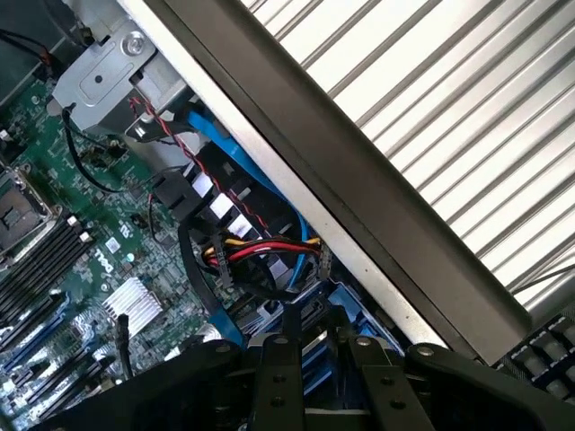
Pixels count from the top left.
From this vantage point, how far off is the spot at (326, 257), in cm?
16.9cm
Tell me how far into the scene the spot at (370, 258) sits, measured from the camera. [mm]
165mm
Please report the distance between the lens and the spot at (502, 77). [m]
0.321m
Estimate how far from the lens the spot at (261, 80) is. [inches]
6.7in
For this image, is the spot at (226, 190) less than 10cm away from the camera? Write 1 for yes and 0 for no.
0
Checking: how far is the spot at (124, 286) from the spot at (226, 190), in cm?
17.1cm
